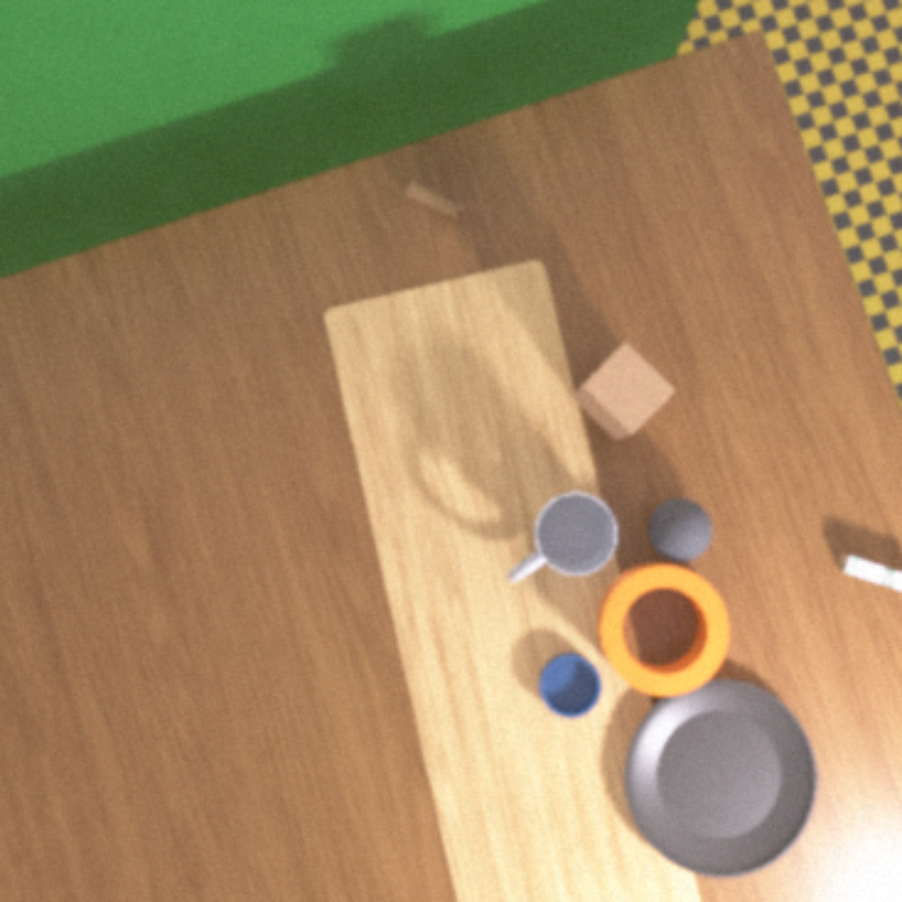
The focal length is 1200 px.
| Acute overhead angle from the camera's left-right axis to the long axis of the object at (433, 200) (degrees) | 28° |
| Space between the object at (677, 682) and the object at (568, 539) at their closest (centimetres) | 2.5cm |
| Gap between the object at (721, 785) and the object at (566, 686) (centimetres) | 4.2cm |
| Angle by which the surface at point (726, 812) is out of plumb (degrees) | 90° |
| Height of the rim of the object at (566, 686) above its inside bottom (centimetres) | 1.5cm |
